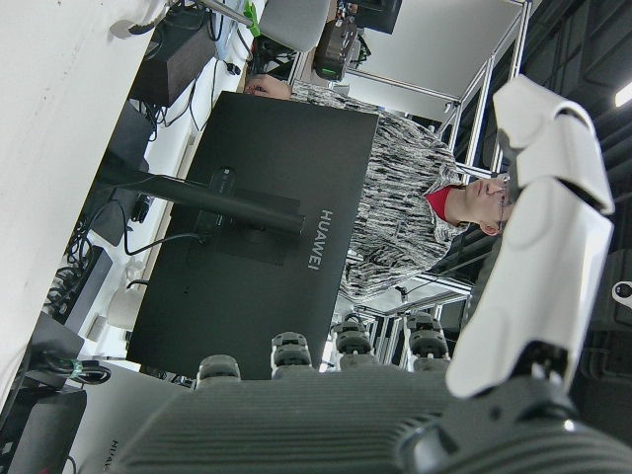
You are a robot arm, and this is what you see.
Question: Distance between the point at x=235, y=386 and the point at x=285, y=110 please
(in centimeters) Return JSON.
Answer: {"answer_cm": 78.6}

Question: Looking at this photo, what's the depth of the point at x=285, y=110 (centimeters)? Return JSON.
Answer: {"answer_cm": 85.6}

Question: Measure the point at x=59, y=44 to the point at x=58, y=411, straight line. (in centimeters) Return JSON.
Answer: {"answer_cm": 51.8}

Question: Out of the point at x=235, y=386 and the point at x=330, y=168, which is closer in? Return JSON.
Answer: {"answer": "point at x=235, y=386"}

Question: What's the distance from my viewpoint to the point at x=58, y=411 (centimeters)? Return JSON.
Answer: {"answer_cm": 67.5}

Question: What's the distance from my viewpoint to the point at x=57, y=377 (centimeters)? Return JSON.
Answer: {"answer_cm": 68.9}

Question: Check: the point at x=368, y=448 nearer than 6.6 cm to camera? Return JSON.
Answer: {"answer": false}

